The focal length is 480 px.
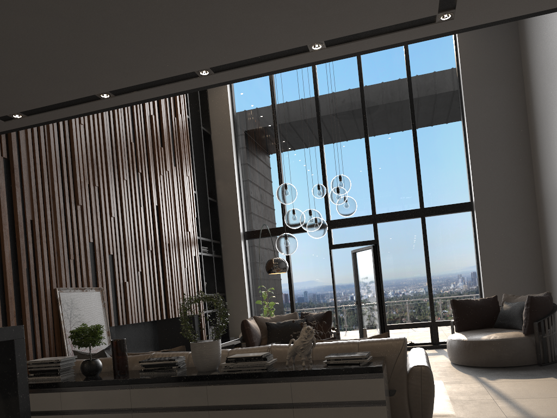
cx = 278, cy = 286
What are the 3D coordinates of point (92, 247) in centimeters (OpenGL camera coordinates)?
(-207, 43, -529)

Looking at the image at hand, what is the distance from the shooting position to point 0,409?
69.5 inches

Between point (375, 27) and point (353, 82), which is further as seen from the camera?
point (353, 82)

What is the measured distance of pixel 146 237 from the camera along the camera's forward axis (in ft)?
21.0

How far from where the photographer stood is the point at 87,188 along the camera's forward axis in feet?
17.3

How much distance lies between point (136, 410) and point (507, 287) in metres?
6.85

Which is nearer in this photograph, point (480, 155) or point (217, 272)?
point (480, 155)

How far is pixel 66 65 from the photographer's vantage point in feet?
9.25

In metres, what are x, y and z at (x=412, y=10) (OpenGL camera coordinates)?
(0.72, 1.50, -2.58)

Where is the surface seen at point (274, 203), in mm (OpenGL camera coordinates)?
(-70, 1635, -9414)

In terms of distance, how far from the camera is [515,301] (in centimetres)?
699

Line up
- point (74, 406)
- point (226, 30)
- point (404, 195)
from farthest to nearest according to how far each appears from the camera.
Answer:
point (404, 195) → point (74, 406) → point (226, 30)

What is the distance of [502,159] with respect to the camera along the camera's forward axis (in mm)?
8075

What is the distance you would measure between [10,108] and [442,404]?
14.2 feet

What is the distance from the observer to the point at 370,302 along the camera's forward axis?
920 centimetres

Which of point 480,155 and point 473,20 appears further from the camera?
point 480,155

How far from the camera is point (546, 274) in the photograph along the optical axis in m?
7.78

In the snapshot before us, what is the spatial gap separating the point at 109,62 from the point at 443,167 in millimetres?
7041

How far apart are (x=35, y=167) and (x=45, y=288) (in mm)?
1156

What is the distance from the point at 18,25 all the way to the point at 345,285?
24.8 meters

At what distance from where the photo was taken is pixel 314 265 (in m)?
9.21

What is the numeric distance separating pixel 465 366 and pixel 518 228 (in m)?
2.98

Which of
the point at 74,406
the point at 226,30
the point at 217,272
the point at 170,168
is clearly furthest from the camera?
the point at 217,272
